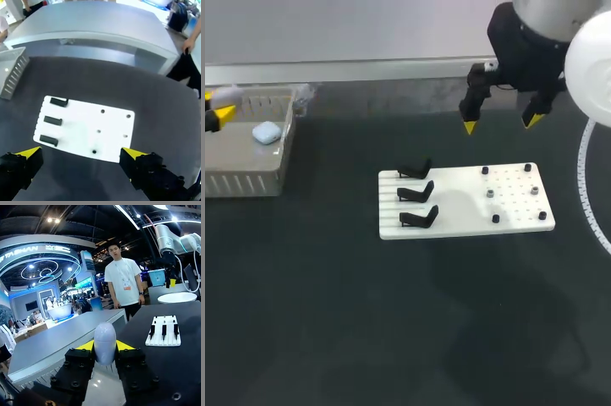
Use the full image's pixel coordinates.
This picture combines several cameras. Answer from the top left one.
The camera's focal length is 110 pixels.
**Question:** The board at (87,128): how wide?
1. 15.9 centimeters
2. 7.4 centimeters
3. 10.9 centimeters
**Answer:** 1.

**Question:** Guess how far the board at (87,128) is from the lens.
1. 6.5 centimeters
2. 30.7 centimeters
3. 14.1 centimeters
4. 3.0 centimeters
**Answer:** 2.

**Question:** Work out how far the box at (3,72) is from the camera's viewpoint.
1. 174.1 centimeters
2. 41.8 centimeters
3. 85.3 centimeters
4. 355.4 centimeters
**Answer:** 2.

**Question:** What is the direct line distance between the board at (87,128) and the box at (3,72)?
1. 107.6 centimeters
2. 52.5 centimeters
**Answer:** 2.

